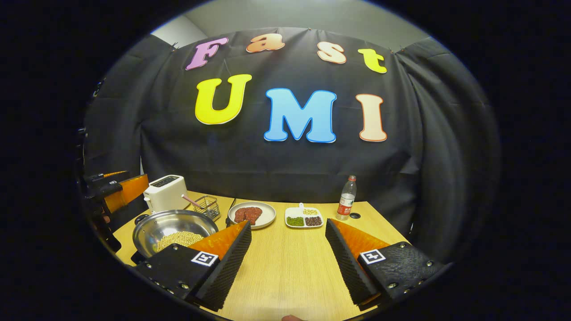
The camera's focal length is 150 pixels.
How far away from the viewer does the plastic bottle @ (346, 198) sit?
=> 552 millimeters.
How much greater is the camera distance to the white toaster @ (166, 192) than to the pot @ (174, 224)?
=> 101 millimeters.
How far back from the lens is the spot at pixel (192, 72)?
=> 594 millimeters.
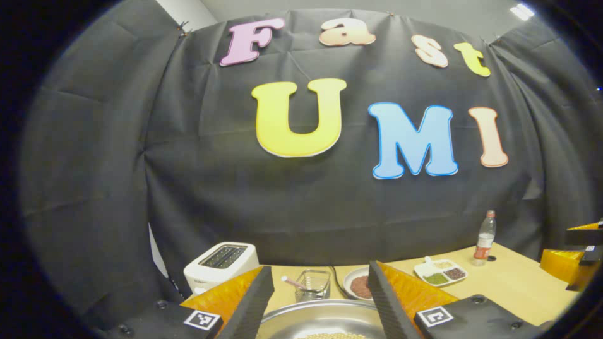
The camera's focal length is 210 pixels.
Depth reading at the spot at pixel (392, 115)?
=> 679 millimeters.
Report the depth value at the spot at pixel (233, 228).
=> 709 millimeters.
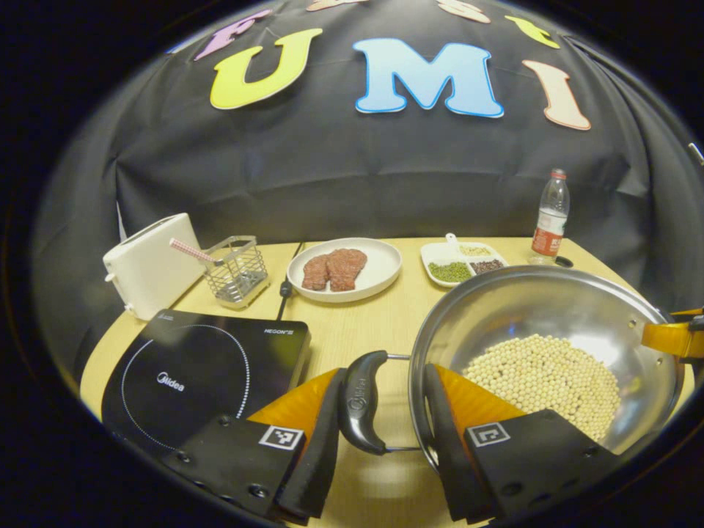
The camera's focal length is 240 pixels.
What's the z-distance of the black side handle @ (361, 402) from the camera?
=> 99 millimeters.
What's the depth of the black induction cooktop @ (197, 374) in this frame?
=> 182 millimeters.
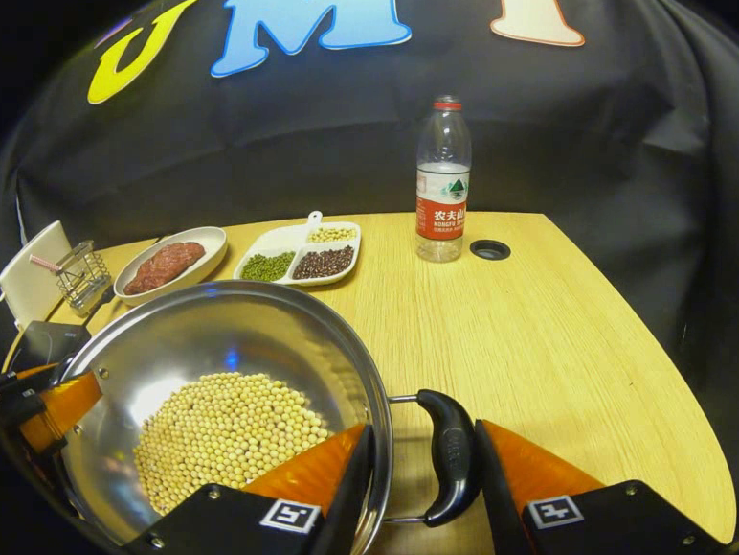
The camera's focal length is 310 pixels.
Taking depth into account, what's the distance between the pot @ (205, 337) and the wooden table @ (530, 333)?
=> 293 millimeters.
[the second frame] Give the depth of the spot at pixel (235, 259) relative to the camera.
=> 436 millimeters.
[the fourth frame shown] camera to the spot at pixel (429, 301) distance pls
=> 312 millimeters.
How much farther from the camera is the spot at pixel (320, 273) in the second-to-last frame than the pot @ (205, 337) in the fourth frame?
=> 197 millimeters.
